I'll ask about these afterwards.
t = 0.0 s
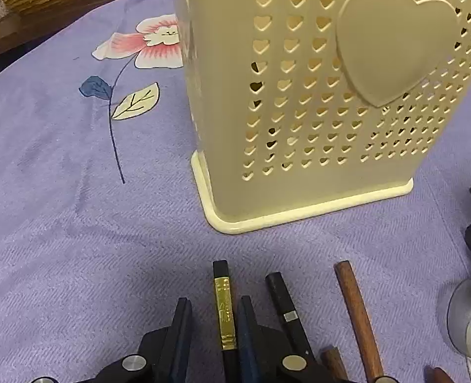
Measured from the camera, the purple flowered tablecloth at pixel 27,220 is 6 in away.
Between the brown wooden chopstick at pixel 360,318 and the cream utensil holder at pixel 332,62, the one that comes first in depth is the cream utensil holder.
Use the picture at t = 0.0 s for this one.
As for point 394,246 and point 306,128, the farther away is point 394,246.
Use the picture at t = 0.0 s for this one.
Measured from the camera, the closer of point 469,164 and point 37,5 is point 469,164.
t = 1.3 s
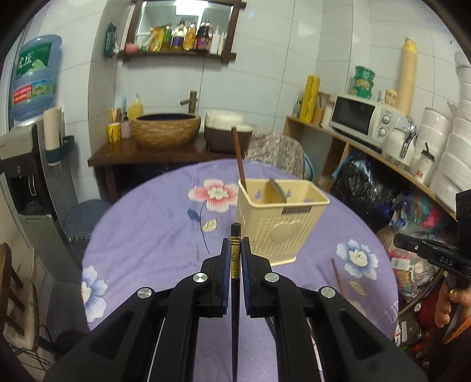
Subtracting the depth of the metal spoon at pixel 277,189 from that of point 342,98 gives 23 in.
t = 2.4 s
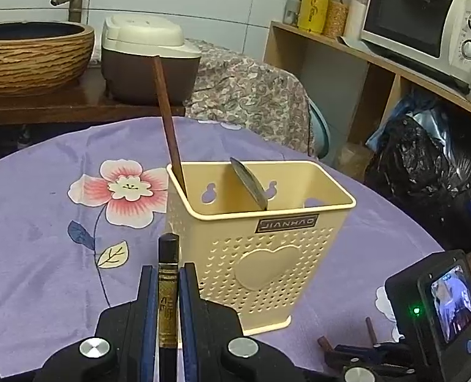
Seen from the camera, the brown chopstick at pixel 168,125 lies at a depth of 11 in.
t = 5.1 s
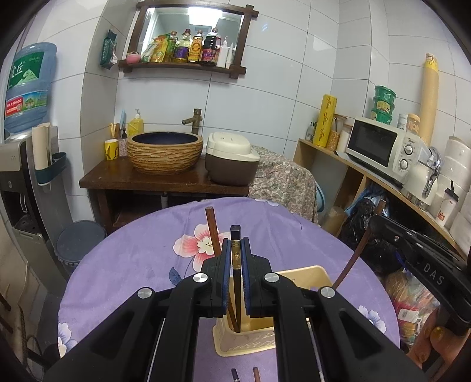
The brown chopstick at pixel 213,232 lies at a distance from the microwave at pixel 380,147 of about 37 in.
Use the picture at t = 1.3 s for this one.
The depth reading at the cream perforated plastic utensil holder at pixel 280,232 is 11 in.
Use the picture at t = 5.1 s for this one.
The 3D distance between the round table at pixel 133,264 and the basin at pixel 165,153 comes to 19 in.
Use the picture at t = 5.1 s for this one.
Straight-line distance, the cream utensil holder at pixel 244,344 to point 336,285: 5 in.
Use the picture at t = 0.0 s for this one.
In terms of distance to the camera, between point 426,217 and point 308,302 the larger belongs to point 426,217.
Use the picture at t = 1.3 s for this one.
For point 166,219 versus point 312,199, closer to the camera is point 312,199.
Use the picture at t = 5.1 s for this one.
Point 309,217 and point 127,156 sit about 43 in from each other.
